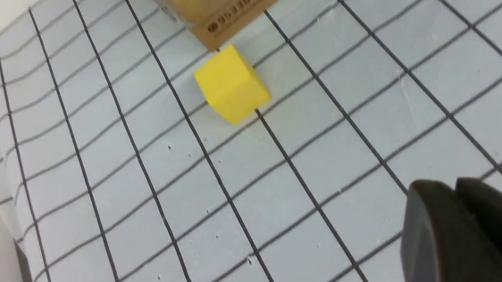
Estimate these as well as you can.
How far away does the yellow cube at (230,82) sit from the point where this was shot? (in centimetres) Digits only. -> 37.0
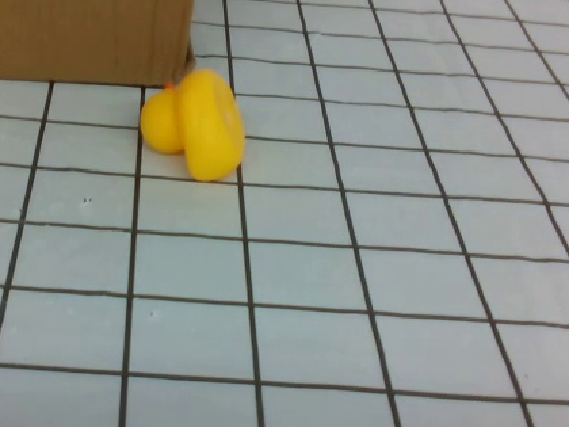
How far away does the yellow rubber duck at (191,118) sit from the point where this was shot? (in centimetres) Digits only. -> 36.6
